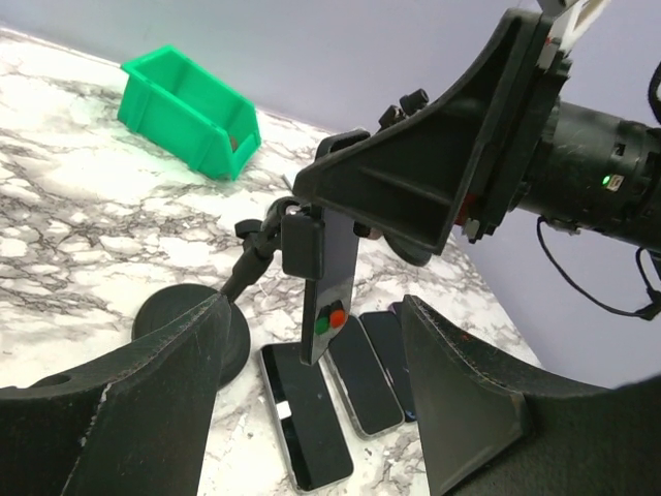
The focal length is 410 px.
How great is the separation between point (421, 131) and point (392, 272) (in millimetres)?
516

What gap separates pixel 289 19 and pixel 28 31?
370 mm

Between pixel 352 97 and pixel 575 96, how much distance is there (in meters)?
0.442

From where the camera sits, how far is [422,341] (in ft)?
0.376

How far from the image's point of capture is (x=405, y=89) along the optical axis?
0.907 meters

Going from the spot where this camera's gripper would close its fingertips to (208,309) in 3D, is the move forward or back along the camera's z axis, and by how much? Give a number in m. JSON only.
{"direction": "back", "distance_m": 0.024}

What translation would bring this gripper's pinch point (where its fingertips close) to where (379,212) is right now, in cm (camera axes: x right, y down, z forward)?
(2.9, -3.9, 4.8)

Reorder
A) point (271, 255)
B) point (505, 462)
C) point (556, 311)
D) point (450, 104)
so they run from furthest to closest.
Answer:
point (556, 311)
point (271, 255)
point (450, 104)
point (505, 462)

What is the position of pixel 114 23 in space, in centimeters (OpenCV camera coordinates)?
(-31.2, -32.6, 56.7)

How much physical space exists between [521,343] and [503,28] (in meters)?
0.763

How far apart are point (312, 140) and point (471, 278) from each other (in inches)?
17.23

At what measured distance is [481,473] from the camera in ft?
0.237

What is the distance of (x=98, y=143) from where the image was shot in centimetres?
48.2

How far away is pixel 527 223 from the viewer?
84.4 cm

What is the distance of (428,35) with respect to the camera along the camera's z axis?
80.9cm

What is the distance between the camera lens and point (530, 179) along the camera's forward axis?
0.631 feet

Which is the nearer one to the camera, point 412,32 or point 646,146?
point 646,146

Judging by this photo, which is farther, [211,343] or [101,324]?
[101,324]

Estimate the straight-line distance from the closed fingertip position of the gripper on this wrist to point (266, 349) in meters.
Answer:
0.296

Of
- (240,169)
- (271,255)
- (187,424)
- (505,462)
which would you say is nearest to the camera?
(505,462)

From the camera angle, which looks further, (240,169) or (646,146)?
(240,169)

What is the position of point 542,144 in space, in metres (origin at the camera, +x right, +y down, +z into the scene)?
(0.097, -0.050, 0.186)

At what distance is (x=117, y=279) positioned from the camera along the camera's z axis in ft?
1.273

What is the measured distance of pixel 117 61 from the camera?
2.001ft

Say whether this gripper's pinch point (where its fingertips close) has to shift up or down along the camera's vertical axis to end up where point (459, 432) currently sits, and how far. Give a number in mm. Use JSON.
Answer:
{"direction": "down", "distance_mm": 18}

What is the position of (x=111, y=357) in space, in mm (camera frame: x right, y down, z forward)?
(-50, 23, 89)

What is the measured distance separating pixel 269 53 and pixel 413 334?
2.292 feet
